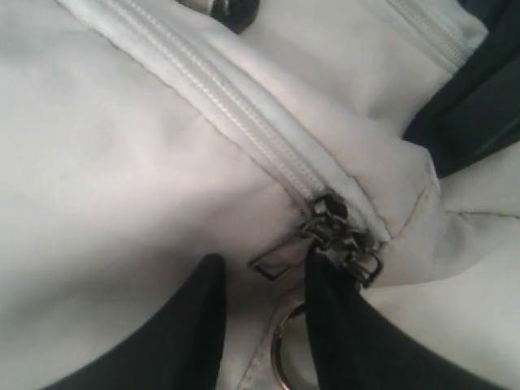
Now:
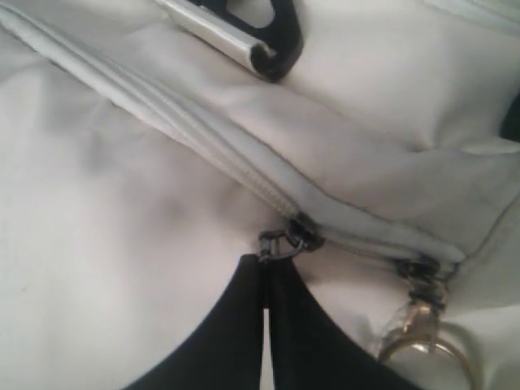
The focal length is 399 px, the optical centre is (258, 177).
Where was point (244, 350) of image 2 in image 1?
on the gripper
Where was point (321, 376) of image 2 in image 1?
on the gripper
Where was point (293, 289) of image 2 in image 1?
on the gripper
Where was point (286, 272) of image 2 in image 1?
on the gripper
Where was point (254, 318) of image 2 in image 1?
on the gripper
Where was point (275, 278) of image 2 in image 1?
on the gripper
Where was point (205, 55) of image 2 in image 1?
out of view
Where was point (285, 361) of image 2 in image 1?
on the gripper
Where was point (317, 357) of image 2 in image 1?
on the gripper
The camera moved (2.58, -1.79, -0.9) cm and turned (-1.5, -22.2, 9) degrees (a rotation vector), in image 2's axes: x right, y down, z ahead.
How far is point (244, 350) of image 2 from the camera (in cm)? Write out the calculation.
Match in image 1: it moves with the camera, so can't triangulate
Depth by eye ≈ 7.1 cm
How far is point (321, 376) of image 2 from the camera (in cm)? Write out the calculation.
Match in image 1: it moves with the camera, so can't triangulate
Depth by eye ≈ 6.2 cm
